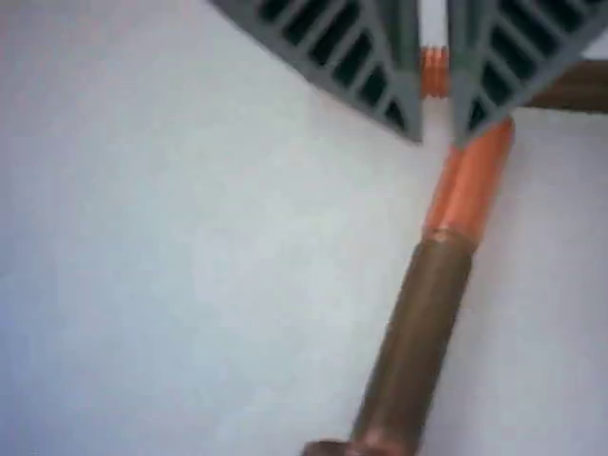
Q: Give me the direct distance from point <314, 95> to point <196, 160>. I need it in millimetres. Answer in JSON.
A: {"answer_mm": 53}
Q: Give me the direct distance from point <94, 118> to point <237, 229>. I need it in millimetres. Answer in JSON.
A: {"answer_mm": 69}
Q: Give me the direct distance from point <57, 265> to point <185, 109>. I need it in millimetres. Answer in JSON.
A: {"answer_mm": 93}
Q: Verify: point <57, 265> has smaller depth from the camera than point <185, 109>. Answer in JSON.
A: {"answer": false}
